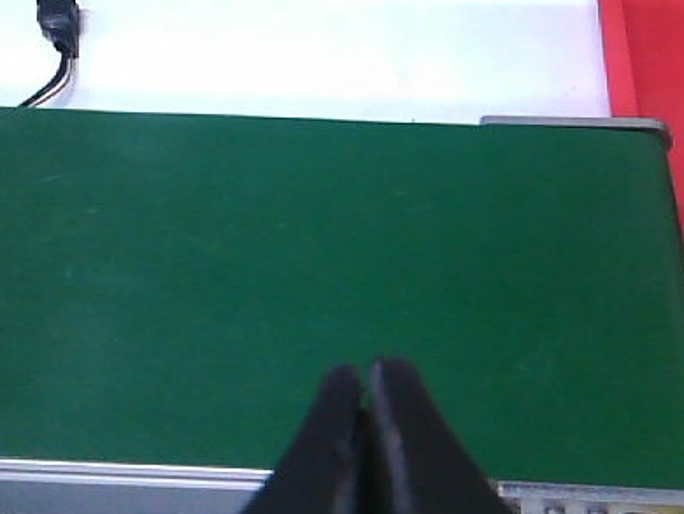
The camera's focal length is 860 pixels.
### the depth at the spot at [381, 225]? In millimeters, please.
333 millimeters

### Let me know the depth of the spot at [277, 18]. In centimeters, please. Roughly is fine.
49 centimeters

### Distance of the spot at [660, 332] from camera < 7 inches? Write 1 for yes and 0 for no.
0

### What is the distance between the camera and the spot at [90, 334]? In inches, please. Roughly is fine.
12 inches

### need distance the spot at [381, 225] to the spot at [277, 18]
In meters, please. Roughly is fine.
0.21 meters

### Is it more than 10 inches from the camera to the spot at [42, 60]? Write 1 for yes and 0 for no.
1

